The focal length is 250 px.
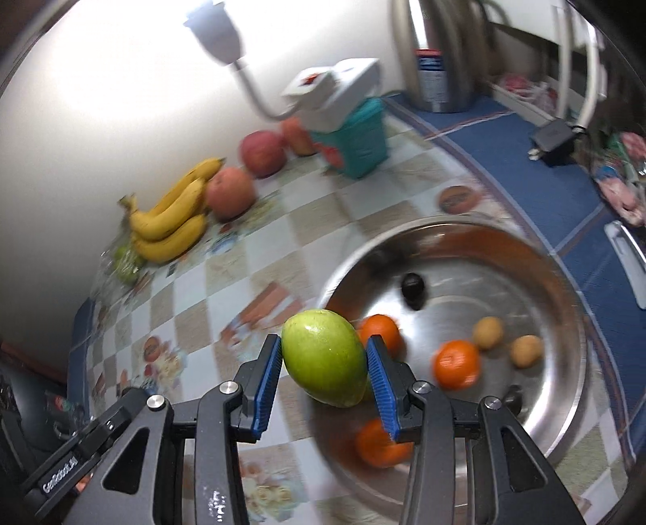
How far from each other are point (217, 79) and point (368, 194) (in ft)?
1.05

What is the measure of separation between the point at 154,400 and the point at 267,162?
0.35m

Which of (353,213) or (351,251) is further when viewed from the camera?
(353,213)

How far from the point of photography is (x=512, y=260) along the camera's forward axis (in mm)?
169

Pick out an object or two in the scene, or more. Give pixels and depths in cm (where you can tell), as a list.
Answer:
- metal bowl [565, 323]
- green fruit [323, 358]: 10.3 cm
- dark plum [413, 288]: 19.0 cm

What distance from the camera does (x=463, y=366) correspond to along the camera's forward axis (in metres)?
0.14

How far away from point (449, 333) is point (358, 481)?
0.446 feet

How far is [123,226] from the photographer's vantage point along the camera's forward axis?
0.42 metres

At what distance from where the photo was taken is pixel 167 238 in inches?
13.49

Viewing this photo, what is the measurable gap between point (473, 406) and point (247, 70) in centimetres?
47.6

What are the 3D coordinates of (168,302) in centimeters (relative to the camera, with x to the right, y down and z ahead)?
(-22.7, 3.7, 31.7)

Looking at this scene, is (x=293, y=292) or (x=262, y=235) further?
(x=262, y=235)

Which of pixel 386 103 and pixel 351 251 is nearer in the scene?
pixel 351 251

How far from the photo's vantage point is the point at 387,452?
5.13 inches

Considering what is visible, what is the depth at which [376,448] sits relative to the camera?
13.6 centimetres

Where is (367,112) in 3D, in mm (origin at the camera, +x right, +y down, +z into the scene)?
(50, -181, 224)

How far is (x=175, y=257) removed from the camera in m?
0.37

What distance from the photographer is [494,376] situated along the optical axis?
152 millimetres
